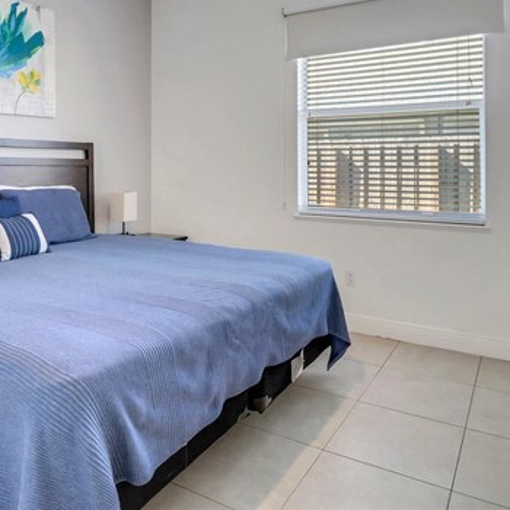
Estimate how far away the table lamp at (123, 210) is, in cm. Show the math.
Edges: (123, 191), (123, 234)
True span ~ 34.0 cm
Span in the image = 234 - 191 = 43 px
Focal length ~ 470 px
Distance = focal length * true span / span in the image = 470 * 34.0 / 43 = 371.6 cm
